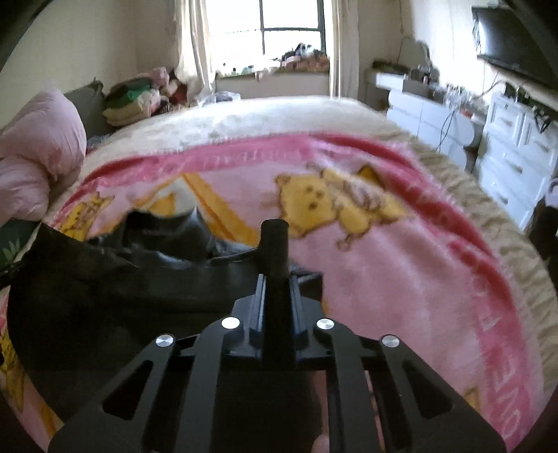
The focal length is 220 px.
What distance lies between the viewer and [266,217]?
11.51 inches

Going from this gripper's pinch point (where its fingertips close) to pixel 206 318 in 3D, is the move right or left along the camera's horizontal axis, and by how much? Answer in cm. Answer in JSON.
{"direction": "left", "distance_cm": 5.7}

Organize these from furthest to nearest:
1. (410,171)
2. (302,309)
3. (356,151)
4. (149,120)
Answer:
1. (149,120)
2. (356,151)
3. (410,171)
4. (302,309)

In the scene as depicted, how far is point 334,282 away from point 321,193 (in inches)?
6.44

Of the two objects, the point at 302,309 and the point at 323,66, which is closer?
the point at 302,309

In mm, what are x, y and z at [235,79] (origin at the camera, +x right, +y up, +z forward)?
(-502, 1817, 2111)

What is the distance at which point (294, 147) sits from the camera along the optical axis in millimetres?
479

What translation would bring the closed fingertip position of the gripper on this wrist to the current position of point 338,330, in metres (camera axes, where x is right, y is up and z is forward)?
(0.022, -0.001, -0.059)

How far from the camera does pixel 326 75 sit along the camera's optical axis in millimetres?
2045

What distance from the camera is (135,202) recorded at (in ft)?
1.21

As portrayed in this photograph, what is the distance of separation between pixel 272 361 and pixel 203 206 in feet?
0.94

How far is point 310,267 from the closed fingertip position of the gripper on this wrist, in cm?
10.3

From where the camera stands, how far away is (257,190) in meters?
0.35

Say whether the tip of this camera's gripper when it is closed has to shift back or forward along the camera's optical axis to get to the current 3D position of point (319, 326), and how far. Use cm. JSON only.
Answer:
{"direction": "back", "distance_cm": 5.5}

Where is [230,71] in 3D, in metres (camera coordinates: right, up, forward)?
(-0.585, 2.004, 2.128)

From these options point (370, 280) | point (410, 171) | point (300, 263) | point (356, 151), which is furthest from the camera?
point (356, 151)

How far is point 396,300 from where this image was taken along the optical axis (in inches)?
7.00

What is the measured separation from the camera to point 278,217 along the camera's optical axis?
0.29 meters

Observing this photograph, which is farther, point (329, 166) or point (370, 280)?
point (329, 166)

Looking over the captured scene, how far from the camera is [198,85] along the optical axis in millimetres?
1917

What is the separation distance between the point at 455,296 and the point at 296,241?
0.665ft

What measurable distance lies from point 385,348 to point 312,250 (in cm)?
18.7

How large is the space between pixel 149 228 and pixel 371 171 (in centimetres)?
38.2

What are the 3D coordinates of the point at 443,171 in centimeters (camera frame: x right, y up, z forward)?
(41.3, 14.5, 40.0)

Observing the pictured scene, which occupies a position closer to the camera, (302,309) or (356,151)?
(302,309)

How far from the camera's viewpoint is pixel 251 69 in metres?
2.08

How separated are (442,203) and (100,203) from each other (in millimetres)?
695
